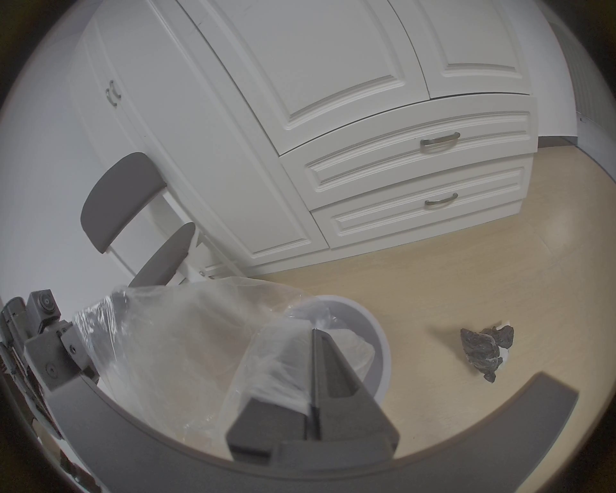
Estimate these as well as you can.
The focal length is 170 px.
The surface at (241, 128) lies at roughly 13.9 in from the camera.
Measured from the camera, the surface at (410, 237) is 21.1 in away.
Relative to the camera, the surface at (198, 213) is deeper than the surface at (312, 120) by 9.9 in.
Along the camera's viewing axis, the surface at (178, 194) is 20.4 in out.
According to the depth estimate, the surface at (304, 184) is 17.4 in from the camera.
